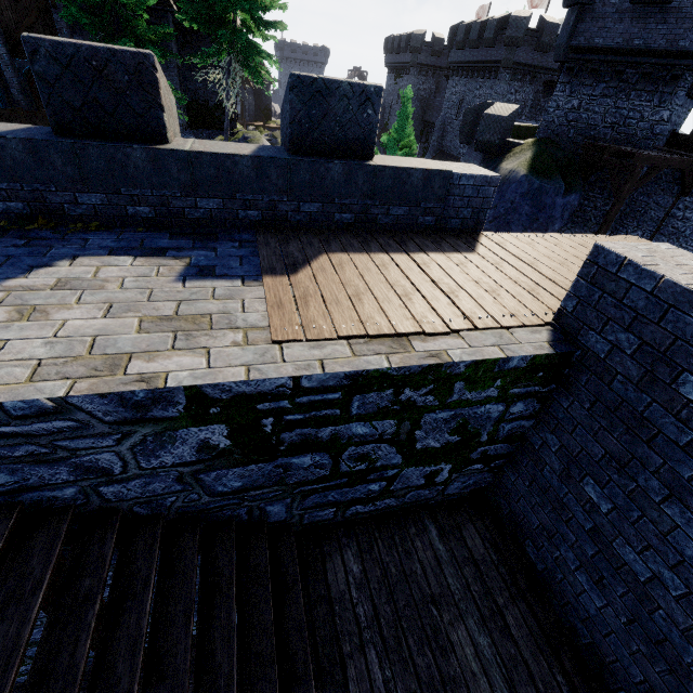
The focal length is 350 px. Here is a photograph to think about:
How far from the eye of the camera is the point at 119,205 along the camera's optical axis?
485 centimetres

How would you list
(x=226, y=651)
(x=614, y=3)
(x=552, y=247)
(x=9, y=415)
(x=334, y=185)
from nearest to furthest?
(x=9, y=415)
(x=226, y=651)
(x=334, y=185)
(x=552, y=247)
(x=614, y=3)

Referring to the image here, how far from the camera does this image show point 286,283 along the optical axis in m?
4.12

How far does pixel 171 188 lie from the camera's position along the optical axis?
16.0 feet

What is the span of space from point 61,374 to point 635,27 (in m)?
21.7

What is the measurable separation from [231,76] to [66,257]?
20025 millimetres

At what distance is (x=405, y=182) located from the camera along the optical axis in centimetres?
564

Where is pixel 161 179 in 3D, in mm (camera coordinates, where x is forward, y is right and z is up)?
(4777, -2545, 2307)

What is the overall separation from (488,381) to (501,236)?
402 centimetres

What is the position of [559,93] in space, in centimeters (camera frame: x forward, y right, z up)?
(1641, 1007, 1197)

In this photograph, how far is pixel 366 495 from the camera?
4496 millimetres

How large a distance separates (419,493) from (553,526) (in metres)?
1.64

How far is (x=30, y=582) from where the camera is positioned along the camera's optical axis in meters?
2.68

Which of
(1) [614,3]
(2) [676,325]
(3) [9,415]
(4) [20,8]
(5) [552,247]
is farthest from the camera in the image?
(4) [20,8]

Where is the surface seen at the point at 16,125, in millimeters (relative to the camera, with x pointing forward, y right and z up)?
(4680, -4453, 2991)

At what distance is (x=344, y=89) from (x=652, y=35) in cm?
1691

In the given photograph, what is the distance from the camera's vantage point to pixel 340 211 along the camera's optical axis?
5680mm

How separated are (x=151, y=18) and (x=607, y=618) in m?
28.2

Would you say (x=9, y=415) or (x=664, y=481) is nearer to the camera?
(x=9, y=415)

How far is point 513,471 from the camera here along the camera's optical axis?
15.8 ft

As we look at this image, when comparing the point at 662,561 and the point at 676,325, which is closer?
the point at 676,325

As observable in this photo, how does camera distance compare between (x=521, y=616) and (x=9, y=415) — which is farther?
(x=521, y=616)

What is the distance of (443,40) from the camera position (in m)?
42.8
